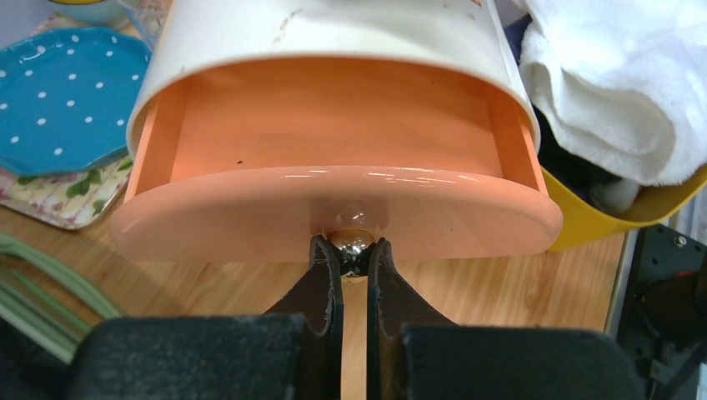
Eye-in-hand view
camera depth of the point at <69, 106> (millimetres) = 388
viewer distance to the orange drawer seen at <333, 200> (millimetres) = 115
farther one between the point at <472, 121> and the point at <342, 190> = point at <472, 121>
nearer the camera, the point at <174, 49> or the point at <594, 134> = point at <174, 49>
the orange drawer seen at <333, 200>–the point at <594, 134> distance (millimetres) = 235
